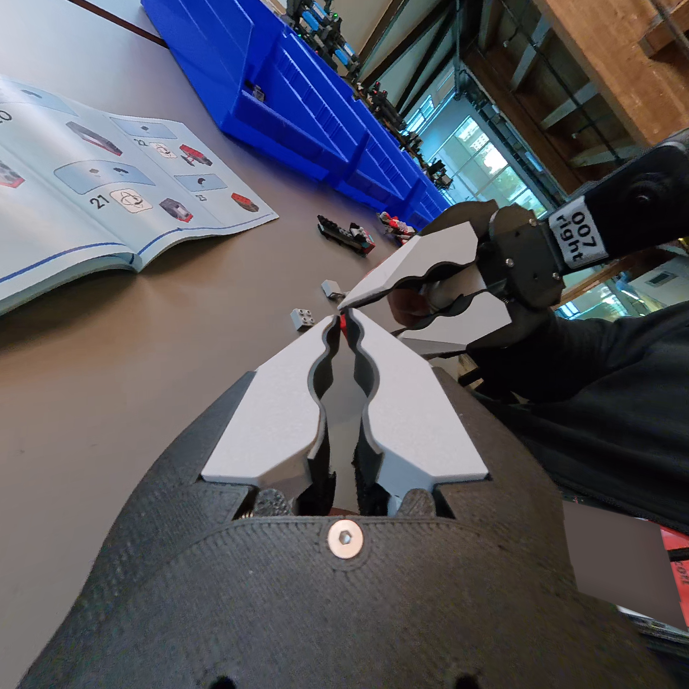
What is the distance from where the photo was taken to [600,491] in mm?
228

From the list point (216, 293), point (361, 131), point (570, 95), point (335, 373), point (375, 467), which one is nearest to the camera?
point (375, 467)

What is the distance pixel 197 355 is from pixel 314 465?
0.398 feet

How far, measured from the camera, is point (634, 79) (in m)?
3.322

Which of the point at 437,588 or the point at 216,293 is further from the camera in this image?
the point at 216,293

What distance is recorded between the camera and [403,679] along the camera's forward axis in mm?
37

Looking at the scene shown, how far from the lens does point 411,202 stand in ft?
2.103

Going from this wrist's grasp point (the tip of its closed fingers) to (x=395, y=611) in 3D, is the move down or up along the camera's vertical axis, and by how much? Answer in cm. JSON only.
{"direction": "down", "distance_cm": 5.5}

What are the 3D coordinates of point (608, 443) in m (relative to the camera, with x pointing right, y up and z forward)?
(0.226, -0.084, 0.248)

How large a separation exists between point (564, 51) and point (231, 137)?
651.1 centimetres

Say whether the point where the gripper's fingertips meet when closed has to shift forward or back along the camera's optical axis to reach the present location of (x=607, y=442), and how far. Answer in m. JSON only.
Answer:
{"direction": "forward", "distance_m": 0.098}

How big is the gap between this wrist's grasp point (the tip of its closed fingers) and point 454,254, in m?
0.079

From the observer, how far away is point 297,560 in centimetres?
4.8

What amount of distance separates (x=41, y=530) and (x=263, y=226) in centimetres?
26.5

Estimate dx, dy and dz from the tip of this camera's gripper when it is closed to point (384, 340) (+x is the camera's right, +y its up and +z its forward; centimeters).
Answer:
(1.5, -1.5, -4.3)

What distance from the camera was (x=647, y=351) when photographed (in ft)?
0.915

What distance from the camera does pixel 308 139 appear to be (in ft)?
1.274

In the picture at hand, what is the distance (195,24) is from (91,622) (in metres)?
0.512

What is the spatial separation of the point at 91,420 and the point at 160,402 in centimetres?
2.6

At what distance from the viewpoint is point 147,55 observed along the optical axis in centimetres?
32.7

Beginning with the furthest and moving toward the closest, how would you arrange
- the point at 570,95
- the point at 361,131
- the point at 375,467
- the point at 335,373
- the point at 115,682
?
the point at 570,95 > the point at 361,131 > the point at 335,373 > the point at 375,467 > the point at 115,682

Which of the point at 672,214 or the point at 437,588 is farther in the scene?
the point at 672,214

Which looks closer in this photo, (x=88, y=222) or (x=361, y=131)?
(x=88, y=222)

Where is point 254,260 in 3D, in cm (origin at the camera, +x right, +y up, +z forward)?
(-7.7, 7.2, 24.9)

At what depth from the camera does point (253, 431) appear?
74 millimetres

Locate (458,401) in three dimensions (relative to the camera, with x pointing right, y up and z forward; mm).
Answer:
(33, -16, 83)

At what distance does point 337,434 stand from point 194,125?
35.4 cm
